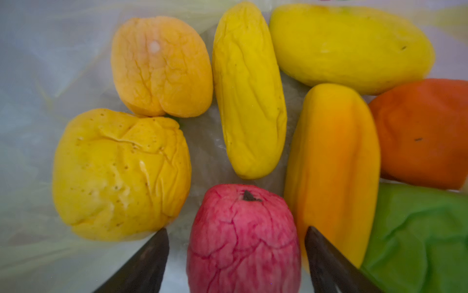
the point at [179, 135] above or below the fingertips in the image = above
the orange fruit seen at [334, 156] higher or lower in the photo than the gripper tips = higher
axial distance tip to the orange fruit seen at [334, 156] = 23 millimetres
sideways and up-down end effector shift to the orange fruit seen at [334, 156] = right: 62 millimetres, up: 35 millimetres
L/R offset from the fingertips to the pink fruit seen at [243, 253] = right: 4 millimetres
